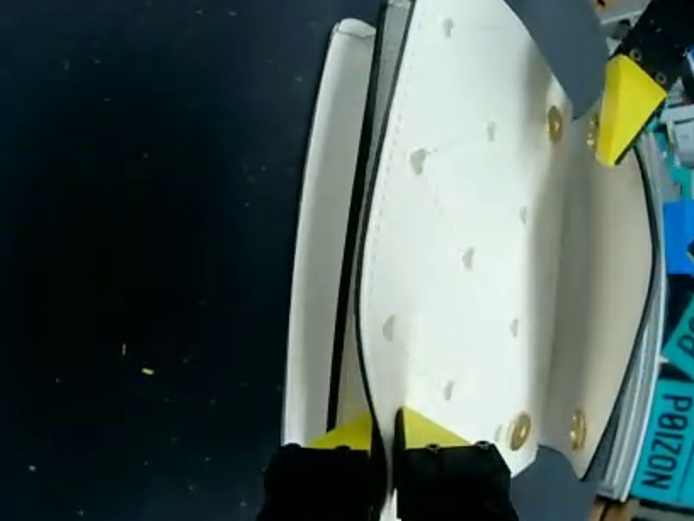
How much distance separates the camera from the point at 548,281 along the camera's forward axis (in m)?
0.161

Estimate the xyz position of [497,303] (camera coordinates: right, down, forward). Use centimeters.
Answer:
(6.2, 1.8, 13.9)

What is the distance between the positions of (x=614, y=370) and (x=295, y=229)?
0.504 ft

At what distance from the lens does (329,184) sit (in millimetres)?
133

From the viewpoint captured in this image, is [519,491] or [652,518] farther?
[652,518]

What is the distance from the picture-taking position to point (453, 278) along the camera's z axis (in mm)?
123

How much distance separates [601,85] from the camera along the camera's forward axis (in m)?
0.355

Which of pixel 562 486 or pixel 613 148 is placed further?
pixel 562 486

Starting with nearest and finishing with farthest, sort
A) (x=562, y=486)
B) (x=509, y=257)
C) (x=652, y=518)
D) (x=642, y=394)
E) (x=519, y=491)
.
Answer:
(x=509, y=257) < (x=519, y=491) < (x=562, y=486) < (x=642, y=394) < (x=652, y=518)

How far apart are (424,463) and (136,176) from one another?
11.4 centimetres

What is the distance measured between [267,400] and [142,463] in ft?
0.169

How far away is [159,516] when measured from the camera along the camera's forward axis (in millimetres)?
90

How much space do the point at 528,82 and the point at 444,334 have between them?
0.127 metres

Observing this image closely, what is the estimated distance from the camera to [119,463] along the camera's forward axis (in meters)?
0.086

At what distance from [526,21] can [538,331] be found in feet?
0.887

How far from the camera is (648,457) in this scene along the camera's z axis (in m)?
0.584

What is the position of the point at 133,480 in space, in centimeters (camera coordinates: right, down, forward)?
(-7.4, 7.1, 8.8)

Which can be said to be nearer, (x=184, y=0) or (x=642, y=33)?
(x=642, y=33)

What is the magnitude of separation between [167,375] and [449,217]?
10.7cm

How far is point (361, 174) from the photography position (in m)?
0.140

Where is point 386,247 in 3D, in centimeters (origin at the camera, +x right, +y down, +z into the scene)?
(1.2, -0.4, 10.4)

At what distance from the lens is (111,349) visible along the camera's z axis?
0.090m

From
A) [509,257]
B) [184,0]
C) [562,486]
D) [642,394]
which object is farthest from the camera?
[642,394]
